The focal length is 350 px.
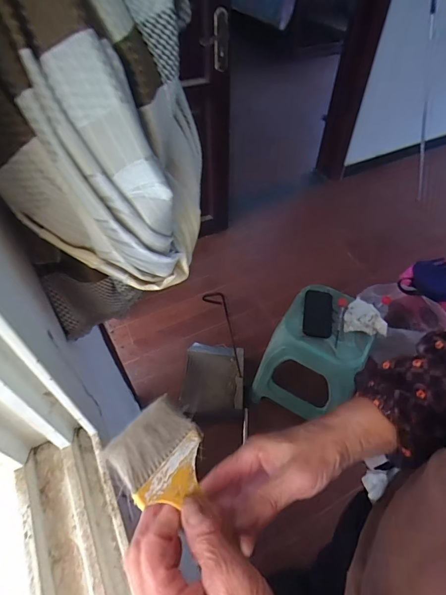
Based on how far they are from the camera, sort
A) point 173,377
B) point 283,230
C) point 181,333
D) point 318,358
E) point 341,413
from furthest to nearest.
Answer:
point 283,230
point 181,333
point 173,377
point 318,358
point 341,413

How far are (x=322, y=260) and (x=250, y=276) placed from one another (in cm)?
42.8

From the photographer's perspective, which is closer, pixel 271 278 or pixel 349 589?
pixel 349 589

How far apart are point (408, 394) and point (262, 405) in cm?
123.9

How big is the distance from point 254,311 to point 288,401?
0.479m

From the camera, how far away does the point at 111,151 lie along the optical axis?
20.5 cm

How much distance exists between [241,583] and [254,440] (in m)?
0.117

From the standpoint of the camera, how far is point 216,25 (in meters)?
1.300

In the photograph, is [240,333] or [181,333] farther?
[181,333]

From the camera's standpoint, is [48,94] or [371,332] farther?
[371,332]

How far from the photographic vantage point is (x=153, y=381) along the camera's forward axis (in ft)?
4.732

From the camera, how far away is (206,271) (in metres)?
1.770

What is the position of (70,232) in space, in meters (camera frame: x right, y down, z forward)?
(-0.121, -0.051, 0.273)

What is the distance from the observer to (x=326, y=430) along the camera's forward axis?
0.298 m

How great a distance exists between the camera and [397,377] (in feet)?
1.058

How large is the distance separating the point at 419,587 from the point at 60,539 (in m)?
0.288

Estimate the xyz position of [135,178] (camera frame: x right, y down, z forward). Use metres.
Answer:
(-0.055, -0.075, 0.216)

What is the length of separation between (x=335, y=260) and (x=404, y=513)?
1.815m

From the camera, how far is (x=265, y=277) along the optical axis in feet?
6.080

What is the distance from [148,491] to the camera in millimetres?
228

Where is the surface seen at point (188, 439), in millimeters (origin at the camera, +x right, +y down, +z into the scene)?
(-26, 105, 255)

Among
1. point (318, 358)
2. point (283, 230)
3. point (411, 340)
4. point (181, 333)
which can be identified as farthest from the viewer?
point (283, 230)

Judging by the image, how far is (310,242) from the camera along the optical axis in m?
2.005
